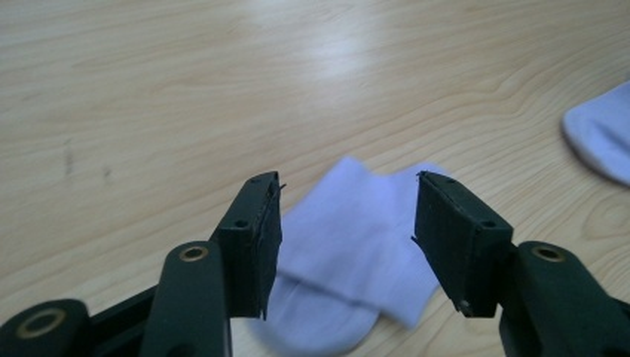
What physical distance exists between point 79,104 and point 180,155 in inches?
3.47

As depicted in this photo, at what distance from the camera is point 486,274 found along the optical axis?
72 mm

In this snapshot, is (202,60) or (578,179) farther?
(202,60)

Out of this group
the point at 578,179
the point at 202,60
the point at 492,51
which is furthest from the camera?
the point at 492,51

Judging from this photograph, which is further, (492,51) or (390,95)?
(492,51)

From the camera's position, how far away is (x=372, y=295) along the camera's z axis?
0.153 metres

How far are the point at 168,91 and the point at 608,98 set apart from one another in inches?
13.43

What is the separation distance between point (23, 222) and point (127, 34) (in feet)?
0.572

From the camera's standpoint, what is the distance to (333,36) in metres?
0.285

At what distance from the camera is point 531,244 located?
68 millimetres

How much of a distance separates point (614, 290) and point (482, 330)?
0.080m

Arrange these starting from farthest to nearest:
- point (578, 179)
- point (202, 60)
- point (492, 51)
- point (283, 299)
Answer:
1. point (492, 51)
2. point (202, 60)
3. point (578, 179)
4. point (283, 299)

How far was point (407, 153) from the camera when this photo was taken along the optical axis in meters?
0.214

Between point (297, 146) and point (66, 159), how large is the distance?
0.142m

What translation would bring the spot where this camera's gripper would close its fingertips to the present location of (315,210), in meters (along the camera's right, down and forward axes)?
(-0.010, 0.011, 0.058)

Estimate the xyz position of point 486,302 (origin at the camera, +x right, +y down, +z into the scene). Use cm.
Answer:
(4.0, 2.9, 7.4)

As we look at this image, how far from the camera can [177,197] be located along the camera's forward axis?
0.185m

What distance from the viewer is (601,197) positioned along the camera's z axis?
203mm

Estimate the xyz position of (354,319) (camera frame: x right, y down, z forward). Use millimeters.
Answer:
(19, 65, 148)

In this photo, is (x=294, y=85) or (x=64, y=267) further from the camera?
(x=294, y=85)

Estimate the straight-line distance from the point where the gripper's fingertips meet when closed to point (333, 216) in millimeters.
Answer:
63

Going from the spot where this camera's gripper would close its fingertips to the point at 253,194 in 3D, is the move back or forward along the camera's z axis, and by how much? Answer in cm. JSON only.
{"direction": "back", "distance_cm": 2.4}

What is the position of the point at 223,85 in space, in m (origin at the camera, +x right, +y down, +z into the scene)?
(-0.067, -0.069, 0.240)

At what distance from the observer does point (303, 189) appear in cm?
19.3

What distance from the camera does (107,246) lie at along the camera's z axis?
16.6 centimetres

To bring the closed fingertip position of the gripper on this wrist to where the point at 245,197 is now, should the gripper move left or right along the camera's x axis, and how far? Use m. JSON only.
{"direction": "left", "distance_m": 0.029}

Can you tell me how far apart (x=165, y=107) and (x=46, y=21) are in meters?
0.158
